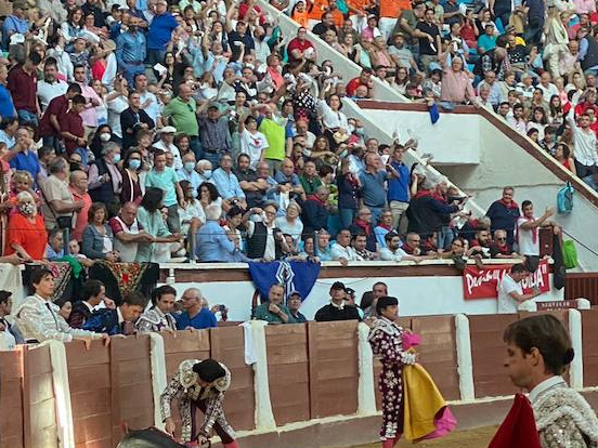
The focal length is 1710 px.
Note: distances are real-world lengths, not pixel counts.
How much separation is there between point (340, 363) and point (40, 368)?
541 cm

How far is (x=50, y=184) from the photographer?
16.0 metres

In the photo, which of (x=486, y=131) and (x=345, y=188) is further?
(x=486, y=131)

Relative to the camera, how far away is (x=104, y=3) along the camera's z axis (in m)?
20.8

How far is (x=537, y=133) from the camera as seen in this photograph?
24.7m

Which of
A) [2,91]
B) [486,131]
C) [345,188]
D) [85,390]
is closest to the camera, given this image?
[85,390]

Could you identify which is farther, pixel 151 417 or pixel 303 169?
pixel 303 169

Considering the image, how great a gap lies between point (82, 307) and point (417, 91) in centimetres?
1174

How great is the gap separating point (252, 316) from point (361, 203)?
344cm

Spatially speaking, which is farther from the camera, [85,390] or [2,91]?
[2,91]

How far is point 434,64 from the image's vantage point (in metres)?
25.7

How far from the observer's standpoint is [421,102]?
2436 cm

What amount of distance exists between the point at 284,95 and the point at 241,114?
1540 millimetres

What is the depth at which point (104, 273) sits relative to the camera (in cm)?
1523

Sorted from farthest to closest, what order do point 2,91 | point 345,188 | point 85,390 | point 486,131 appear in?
point 486,131
point 345,188
point 2,91
point 85,390

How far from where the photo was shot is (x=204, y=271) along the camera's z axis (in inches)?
665

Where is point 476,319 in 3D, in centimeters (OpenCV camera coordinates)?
(192, 104, 1850)

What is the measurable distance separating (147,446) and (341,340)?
213 inches

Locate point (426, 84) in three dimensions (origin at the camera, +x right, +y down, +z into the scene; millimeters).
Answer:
(1869, -2041, 25219)

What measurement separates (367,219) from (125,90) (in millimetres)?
3235

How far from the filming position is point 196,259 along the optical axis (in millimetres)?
17064

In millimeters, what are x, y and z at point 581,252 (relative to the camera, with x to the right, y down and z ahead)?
(3888, 396, 23571)

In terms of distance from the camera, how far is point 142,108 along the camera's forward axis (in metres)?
18.7
